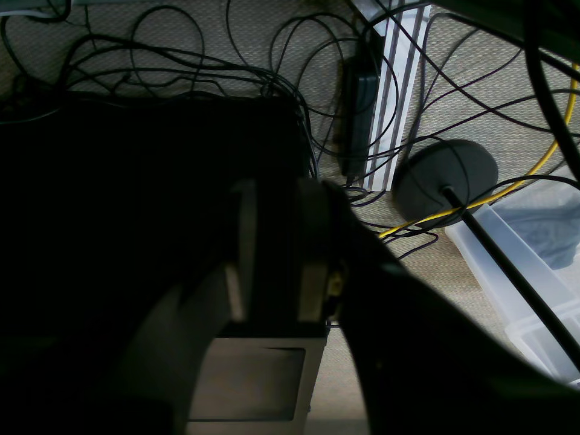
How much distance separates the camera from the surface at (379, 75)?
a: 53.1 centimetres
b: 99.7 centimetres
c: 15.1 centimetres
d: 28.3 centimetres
a: 53.1 centimetres
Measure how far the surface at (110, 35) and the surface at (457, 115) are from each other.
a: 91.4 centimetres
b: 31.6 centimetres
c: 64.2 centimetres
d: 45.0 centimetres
c: 64.2 centimetres
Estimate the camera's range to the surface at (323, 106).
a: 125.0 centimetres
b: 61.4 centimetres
b: 61.4 centimetres
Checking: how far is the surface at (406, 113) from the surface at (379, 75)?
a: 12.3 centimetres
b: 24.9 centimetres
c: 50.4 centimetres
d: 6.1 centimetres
a: 12.3 centimetres
